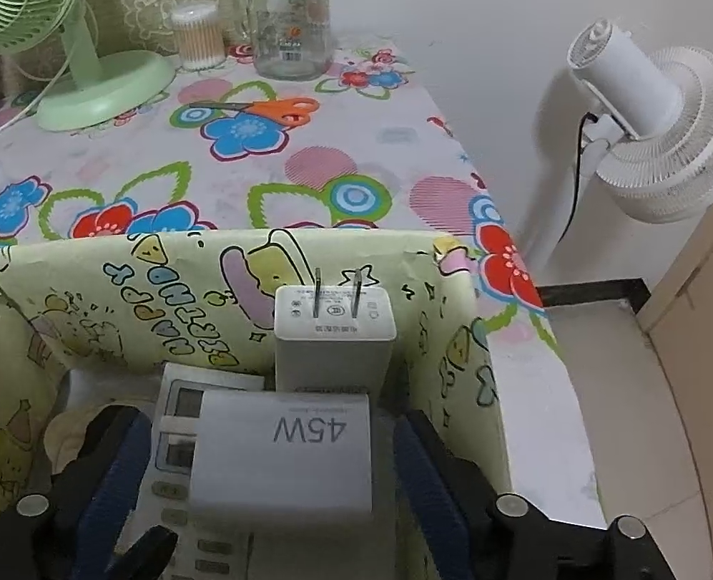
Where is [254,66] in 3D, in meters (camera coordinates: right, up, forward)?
(-0.099, 0.241, 0.420)

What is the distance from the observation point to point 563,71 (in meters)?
0.59

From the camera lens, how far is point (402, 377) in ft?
0.56

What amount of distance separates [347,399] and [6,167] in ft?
1.39

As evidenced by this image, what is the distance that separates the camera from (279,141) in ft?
1.12

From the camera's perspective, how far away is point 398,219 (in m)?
0.29

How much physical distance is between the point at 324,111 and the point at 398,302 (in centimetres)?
27.5

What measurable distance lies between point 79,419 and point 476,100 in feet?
2.17

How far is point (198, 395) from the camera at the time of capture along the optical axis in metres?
0.17

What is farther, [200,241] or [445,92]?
[445,92]

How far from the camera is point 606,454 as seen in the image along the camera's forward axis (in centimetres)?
91.9

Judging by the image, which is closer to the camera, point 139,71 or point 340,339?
point 340,339

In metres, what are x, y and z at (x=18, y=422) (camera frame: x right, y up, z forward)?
(-0.148, -0.060, 0.147)

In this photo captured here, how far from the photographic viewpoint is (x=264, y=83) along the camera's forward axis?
413mm

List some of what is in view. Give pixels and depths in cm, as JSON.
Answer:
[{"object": "remote", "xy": [196, 559], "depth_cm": 12.9}]

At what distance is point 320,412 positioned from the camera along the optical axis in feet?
0.45

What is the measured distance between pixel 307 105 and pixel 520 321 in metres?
0.27

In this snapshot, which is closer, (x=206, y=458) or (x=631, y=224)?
(x=206, y=458)
